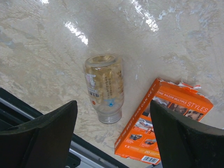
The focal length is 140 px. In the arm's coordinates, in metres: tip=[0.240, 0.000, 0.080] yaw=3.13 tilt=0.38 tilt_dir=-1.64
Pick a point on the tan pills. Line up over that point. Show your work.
Tan pills: pixel (105, 75)
Spot straight below the gripper: (113, 89)
Error right in the picture ~ -0.009 m
Error up in the picture ~ 0.020 m
Picture right, in the arm's axes = (cos(yaw), sin(yaw)) = (cos(3.13), sin(3.13)) = (-1.000, 0.012)
Picture up, in the arm's axes = (-sin(yaw), cos(yaw)) = (-0.012, -1.000)
Move = error right * picture right + error up * picture up = -0.009 * (-1.000, 0.012) + 0.020 * (-0.012, -1.000) = (0.009, -0.020) m
Goal = tip + move = (0.240, 0.000) + (0.009, -0.020) = (0.249, -0.020) m
Distance to move = sqrt(0.009**2 + (-0.020)**2) = 0.022 m
Lined up before moving (within 0.02 m)? 0.022 >= 0.02, so no
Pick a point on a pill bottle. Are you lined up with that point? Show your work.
Pill bottle: pixel (104, 88)
Spot straight below the gripper: (113, 89)
Error right in the picture ~ -0.011 m
Error up in the picture ~ 0.004 m
Picture right, in the arm's axes = (cos(yaw), sin(yaw)) = (cos(3.13), sin(3.13)) = (-1.000, 0.012)
Picture up, in the arm's axes = (-sin(yaw), cos(yaw)) = (-0.012, -1.000)
Move = error right * picture right + error up * picture up = -0.011 * (-1.000, 0.012) + 0.004 * (-0.012, -1.000) = (0.011, -0.004) m
Goal = tip + move = (0.240, 0.000) + (0.011, -0.004) = (0.251, -0.004) m
Distance to move = sqrt(0.011**2 + (-0.004)**2) = 0.012 m
Lined up (within 0.02 m)? 0.012 < 0.02, so yes
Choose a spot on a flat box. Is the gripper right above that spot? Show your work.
Flat box: pixel (143, 132)
Spot straight below the gripper: (113, 89)
Error right in the picture ~ 0.051 m
Error up in the picture ~ -0.102 m
Picture right, in the arm's axes = (cos(yaw), sin(yaw)) = (cos(3.13), sin(3.13)) = (-1.000, 0.012)
Picture up, in the arm's axes = (-sin(yaw), cos(yaw)) = (-0.012, -1.000)
Move = error right * picture right + error up * picture up = 0.051 * (-1.000, 0.012) + (-0.102) * (-0.012, -1.000) = (-0.050, 0.103) m
Goal = tip + move = (0.240, 0.000) + (-0.050, 0.103) = (0.190, 0.103) m
Distance to move = sqrt((-0.050)**2 + 0.103**2) = 0.114 m
Lined up (within 0.02 m)? 0.114 >= 0.02, so no
